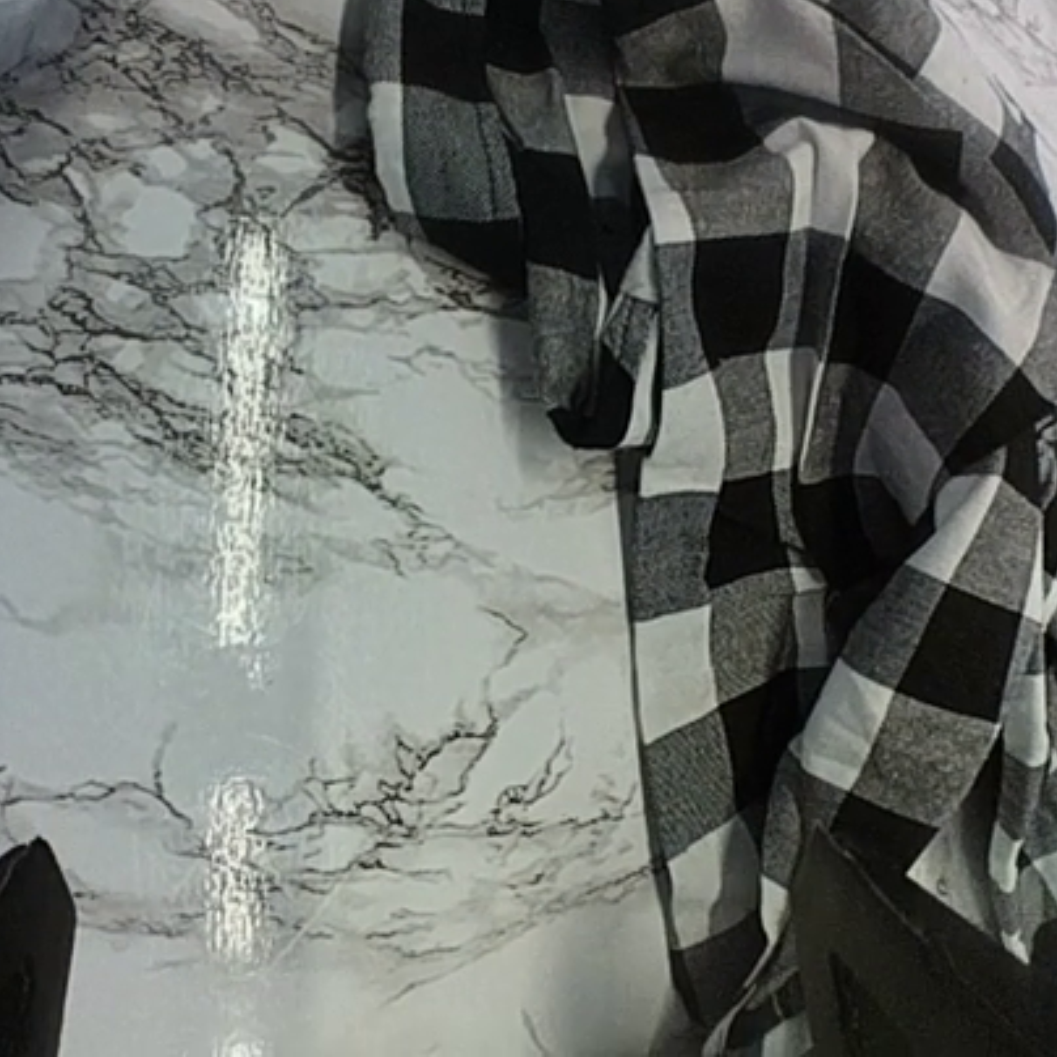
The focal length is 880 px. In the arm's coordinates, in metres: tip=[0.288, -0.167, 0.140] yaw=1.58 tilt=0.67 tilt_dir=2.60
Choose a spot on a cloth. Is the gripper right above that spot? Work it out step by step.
Cloth: at (822, 286)
Where the gripper would land: (236, 719)
Error right in the image ≈ 0.173 m
Error up in the image ≈ 0.122 m
Image right, in the arm's axes = (cos(yaw), sin(yaw)) = (cos(1.58), sin(1.58)) = (-0.009, 1.000)
Image up, in the arm's axes = (-sin(yaw), cos(yaw)) = (-1.000, -0.009)
Move = error right · image right + error up · image up = 0.173 · (-0.009, 1.000) + 0.122 · (-1.000, -0.009) = (-0.124, 0.172) m
Target = tip + move = (0.288, -0.167) + (-0.124, 0.172) = (0.164, 0.005) m
Length of the move = √((-0.124)² + 0.172²) = 0.212 m
Lined up (within 0.02 m)? 0.212 ≥ 0.02, so no
